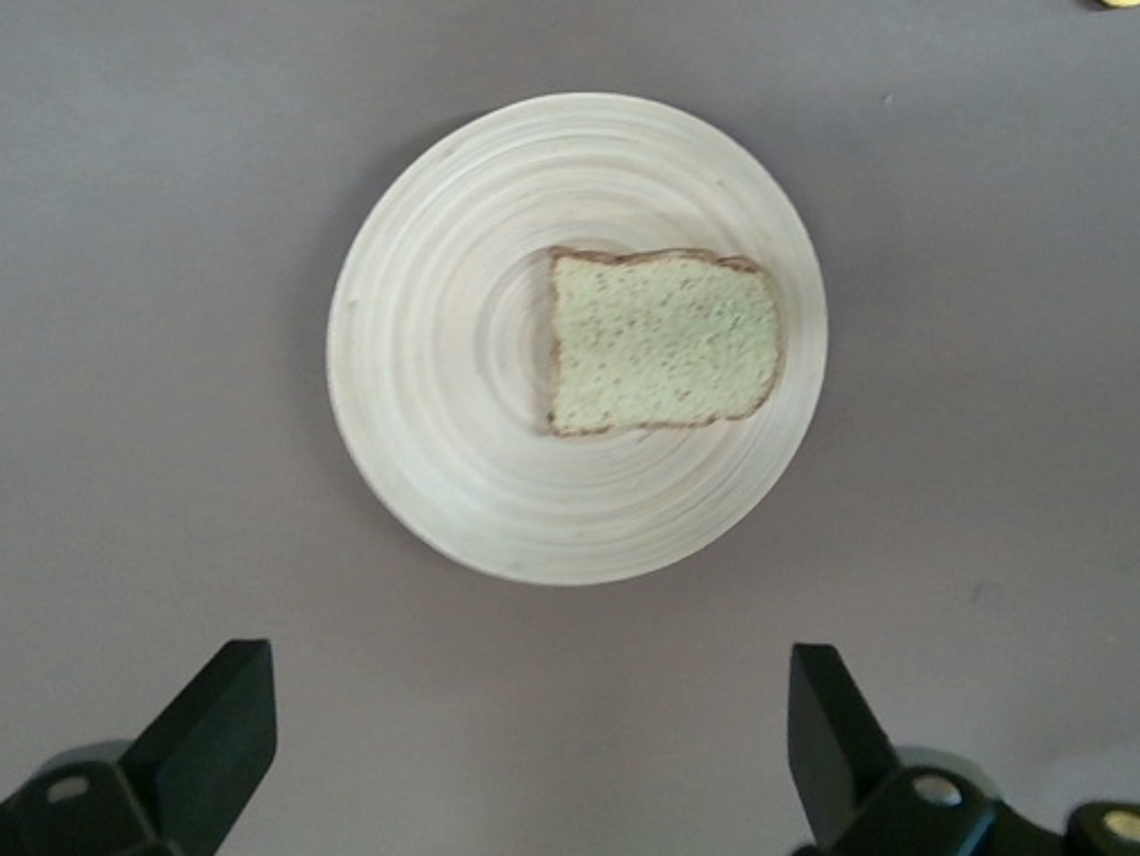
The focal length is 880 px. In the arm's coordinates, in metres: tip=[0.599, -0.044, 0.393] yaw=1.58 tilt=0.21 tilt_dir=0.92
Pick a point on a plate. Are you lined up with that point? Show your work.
Plate: pixel (441, 297)
Spot straight below the gripper: (463, 331)
Gap right in the picture ≈ -0.012 m
Gap up in the picture ≈ 0.022 m
Picture right, in the arm's axes = (cos(yaw), sin(yaw)) = (cos(1.58), sin(1.58)) = (-0.009, 1.000)
Picture up, in the arm's axes = (-sin(yaw), cos(yaw)) = (-1.000, -0.009)
Move = gap right × picture right + gap up × picture up = -0.012 × (-0.009, 1.000) + 0.022 × (-1.000, -0.009) = (-0.022, -0.012) m
Goal = tip + move = (0.599, -0.044) + (-0.022, -0.012) = (0.577, -0.056) m
Distance to move = √((-0.022)² + (-0.012)²) = 0.025 m
Lined up (within 0.02 m)? 0.025 ≥ 0.02, so no
